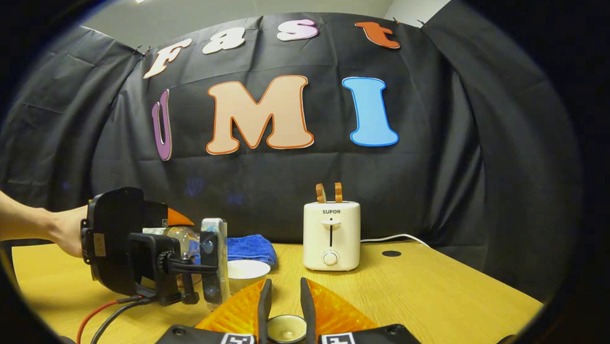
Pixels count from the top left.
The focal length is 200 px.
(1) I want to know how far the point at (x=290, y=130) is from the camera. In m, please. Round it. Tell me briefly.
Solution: The point at (x=290, y=130) lies at roughly 0.65 metres from the camera.
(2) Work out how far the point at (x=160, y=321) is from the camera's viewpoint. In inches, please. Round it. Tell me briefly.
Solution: The point at (x=160, y=321) has a depth from the camera of 5 inches.
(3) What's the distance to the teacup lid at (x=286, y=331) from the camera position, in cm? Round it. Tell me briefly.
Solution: The distance between the lens and the teacup lid at (x=286, y=331) is 8 centimetres.
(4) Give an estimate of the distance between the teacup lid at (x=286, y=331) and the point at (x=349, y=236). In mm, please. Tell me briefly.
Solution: The Euclidean distance from the teacup lid at (x=286, y=331) to the point at (x=349, y=236) measures 327 millimetres.
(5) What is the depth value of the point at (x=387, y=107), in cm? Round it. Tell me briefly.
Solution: The point at (x=387, y=107) sits 64 centimetres from the camera.
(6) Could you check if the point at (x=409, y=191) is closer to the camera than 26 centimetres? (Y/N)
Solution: N
